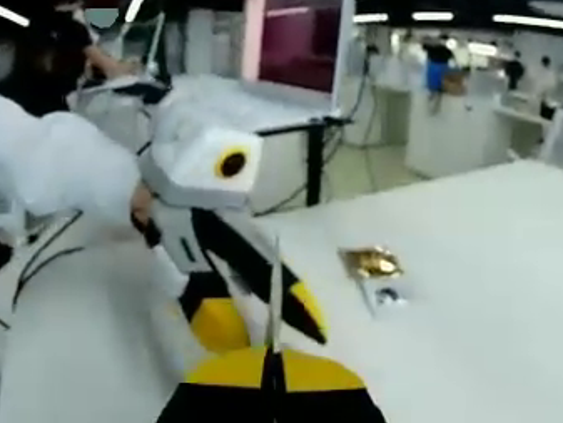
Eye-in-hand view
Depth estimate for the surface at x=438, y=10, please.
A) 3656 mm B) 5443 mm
A) 3656 mm
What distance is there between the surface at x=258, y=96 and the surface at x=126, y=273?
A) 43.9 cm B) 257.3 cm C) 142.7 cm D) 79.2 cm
A) 43.9 cm
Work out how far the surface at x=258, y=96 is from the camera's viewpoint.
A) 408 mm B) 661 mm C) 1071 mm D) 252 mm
B) 661 mm
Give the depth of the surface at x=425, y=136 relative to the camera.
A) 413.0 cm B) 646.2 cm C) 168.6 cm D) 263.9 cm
D) 263.9 cm
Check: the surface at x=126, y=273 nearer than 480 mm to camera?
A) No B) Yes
B) Yes
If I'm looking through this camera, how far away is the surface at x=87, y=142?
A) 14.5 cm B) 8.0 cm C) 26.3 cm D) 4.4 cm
C) 26.3 cm
